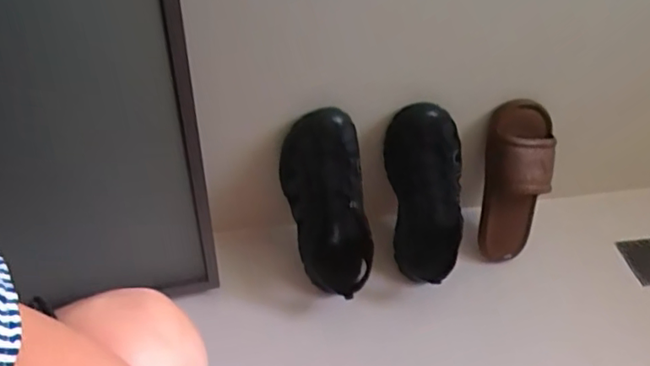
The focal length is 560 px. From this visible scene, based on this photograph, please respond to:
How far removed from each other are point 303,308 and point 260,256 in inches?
6.86

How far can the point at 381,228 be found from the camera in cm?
98.2

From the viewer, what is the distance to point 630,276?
99.6cm

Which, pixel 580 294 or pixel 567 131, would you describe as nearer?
pixel 580 294

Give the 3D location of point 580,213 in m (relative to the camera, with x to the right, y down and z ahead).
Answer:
(0.480, 0.058, 1.061)

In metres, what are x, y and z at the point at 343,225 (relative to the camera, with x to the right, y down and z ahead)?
(0.025, 0.059, 0.778)

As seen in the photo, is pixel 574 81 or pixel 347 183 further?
pixel 574 81

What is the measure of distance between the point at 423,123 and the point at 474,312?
325 mm

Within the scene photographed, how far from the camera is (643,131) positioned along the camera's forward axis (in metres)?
1.34

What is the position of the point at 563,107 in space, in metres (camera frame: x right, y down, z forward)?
(0.510, -0.162, 1.206)

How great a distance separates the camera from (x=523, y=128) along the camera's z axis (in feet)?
2.87

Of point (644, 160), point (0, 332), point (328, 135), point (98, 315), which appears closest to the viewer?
point (0, 332)

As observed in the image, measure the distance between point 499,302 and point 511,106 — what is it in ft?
1.08

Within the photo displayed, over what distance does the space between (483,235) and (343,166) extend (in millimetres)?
308

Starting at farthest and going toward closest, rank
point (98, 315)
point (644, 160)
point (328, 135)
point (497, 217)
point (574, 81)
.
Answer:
point (644, 160), point (574, 81), point (497, 217), point (328, 135), point (98, 315)

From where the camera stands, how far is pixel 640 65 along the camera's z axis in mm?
1187

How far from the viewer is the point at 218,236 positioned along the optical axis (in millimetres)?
1041

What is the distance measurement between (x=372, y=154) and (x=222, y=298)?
13.16 inches

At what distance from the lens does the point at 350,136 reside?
803 mm

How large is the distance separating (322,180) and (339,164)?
0.121 ft

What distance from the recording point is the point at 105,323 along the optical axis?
0.32 m

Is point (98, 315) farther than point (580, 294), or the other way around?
point (580, 294)

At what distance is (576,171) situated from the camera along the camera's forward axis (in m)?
1.40
